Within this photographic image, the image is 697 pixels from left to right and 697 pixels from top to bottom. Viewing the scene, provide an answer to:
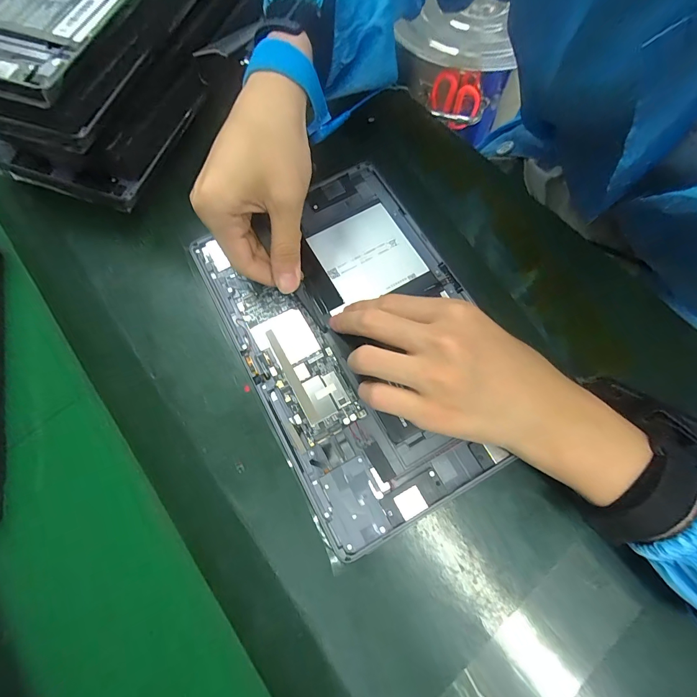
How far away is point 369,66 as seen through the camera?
0.27 metres

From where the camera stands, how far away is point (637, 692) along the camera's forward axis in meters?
0.21

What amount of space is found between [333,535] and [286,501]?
52mm

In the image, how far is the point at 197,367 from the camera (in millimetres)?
280

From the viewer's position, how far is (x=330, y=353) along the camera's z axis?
25.3 centimetres

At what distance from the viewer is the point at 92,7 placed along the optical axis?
24.7 cm

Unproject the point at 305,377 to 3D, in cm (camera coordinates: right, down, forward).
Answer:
(-3.0, 2.0, 24.7)

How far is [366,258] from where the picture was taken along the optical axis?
274 millimetres

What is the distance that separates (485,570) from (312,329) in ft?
0.65

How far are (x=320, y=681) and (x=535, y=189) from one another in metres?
0.48

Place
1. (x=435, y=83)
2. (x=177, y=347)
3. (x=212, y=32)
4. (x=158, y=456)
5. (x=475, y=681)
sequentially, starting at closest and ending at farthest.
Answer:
(x=475, y=681), (x=158, y=456), (x=177, y=347), (x=212, y=32), (x=435, y=83)

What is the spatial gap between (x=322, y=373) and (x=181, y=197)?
23.6 cm

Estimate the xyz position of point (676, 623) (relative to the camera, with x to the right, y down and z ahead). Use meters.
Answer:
(0.200, 0.167, 0.216)

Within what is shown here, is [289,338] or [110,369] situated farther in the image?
[110,369]

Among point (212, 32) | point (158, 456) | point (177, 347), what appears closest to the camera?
point (158, 456)

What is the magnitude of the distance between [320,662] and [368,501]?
0.10m

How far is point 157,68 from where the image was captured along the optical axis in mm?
281

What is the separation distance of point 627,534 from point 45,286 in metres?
0.47

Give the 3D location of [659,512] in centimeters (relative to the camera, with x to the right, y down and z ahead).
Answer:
(16.1, 8.5, 18.4)

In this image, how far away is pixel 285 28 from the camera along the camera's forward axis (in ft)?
0.72

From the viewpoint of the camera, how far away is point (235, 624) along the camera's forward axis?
227 mm

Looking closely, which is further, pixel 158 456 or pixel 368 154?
pixel 368 154

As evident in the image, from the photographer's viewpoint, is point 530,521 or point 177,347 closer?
point 530,521
